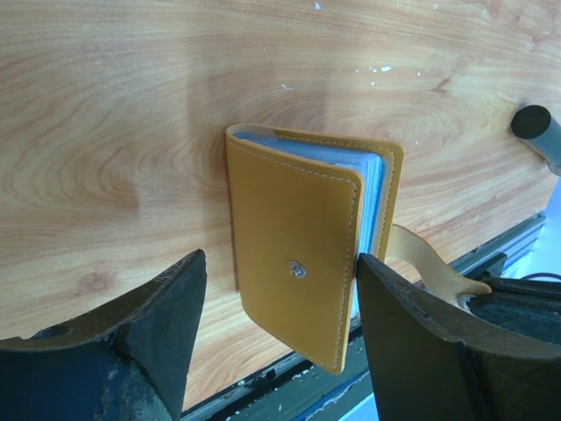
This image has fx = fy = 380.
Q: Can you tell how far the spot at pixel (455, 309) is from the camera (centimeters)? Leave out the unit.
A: 9.1
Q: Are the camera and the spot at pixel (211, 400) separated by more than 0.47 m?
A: no
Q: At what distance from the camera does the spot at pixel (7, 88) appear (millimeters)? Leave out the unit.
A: 117
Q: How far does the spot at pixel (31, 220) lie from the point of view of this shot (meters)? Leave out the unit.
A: 0.137
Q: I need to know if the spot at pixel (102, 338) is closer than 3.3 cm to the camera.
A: no
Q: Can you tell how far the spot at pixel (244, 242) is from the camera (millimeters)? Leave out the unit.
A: 192
